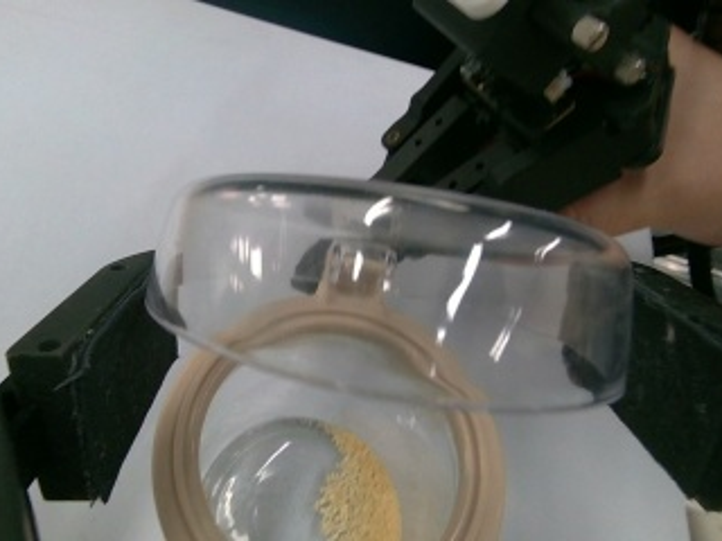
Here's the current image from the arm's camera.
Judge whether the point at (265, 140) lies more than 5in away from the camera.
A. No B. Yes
B. Yes
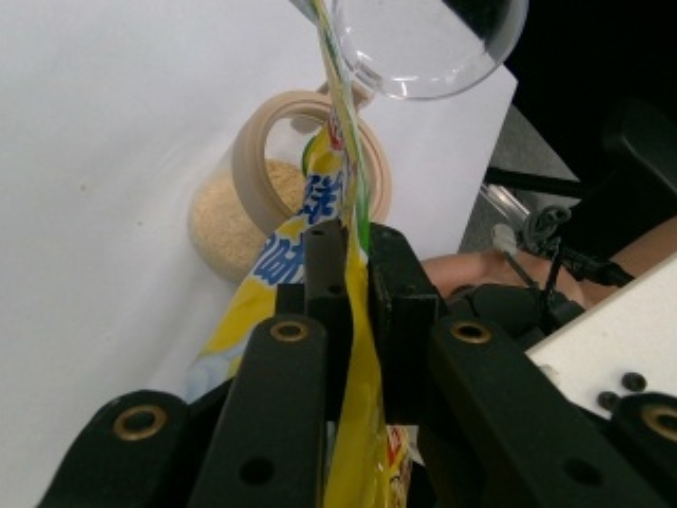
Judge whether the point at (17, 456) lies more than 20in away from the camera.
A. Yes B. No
B. No
